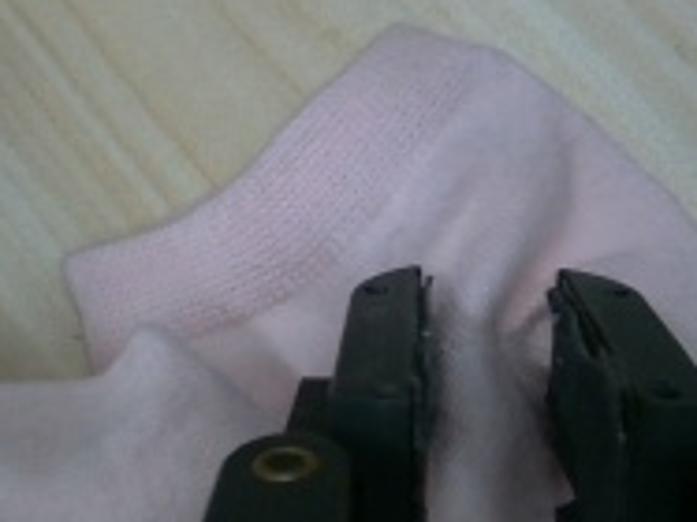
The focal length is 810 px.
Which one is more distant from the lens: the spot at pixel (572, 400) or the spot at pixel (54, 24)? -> The spot at pixel (54, 24).
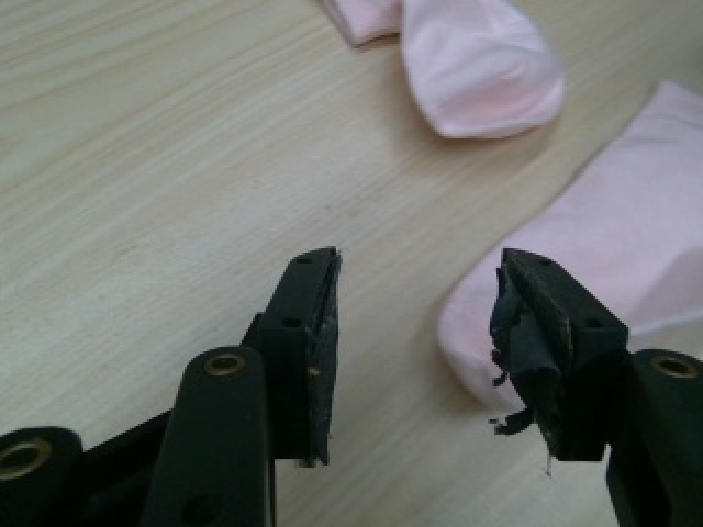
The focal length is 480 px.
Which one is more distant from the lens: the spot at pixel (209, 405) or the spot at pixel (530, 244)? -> The spot at pixel (530, 244).
